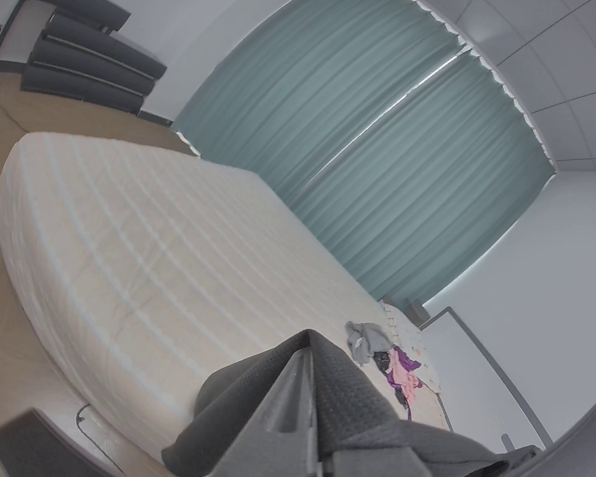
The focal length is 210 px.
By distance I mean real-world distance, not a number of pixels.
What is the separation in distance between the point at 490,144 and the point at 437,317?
5.693ft

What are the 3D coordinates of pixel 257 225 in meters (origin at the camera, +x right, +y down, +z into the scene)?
(-0.181, -0.058, 0.927)

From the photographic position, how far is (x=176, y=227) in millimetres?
516

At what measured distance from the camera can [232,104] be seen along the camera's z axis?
1.835 metres

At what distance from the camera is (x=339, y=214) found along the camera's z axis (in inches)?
72.48

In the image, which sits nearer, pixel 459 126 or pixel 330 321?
pixel 330 321

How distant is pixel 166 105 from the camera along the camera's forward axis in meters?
1.777

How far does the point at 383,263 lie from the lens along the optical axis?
1.839 metres

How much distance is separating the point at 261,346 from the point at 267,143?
181.8 centimetres

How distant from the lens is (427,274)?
176.3 centimetres

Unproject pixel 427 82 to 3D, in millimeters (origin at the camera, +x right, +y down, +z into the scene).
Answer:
(1142, -1463, 1392)

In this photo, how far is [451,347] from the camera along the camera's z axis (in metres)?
1.140

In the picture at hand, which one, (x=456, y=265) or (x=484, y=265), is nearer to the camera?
(x=484, y=265)

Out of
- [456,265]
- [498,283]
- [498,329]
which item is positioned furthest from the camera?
[456,265]

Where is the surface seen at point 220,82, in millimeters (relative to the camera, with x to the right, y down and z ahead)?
(-838, -1616, 1803)

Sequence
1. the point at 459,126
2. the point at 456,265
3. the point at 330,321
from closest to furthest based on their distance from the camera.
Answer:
the point at 330,321
the point at 459,126
the point at 456,265

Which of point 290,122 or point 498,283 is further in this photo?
point 290,122

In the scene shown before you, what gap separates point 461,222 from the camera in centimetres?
158.7

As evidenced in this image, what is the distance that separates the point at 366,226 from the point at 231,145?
1530mm

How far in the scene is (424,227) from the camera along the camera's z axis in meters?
1.683

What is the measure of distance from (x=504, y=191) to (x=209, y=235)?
2.462m

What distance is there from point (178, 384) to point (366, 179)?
182.6 centimetres

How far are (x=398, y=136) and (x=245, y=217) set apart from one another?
1523 millimetres
